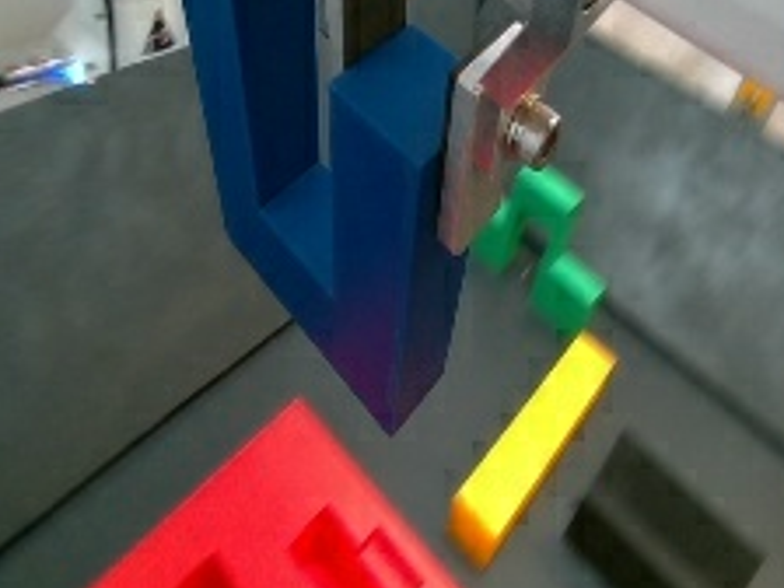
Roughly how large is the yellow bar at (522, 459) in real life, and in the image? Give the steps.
Real size ≈ 20.6 cm
Edge pixels: (458, 546), (605, 350)
Size in the image = √((605 - 458)² + (546 - 350)²) = 245 px
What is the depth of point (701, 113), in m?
0.597
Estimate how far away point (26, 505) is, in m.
0.378
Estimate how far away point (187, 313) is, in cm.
45.9
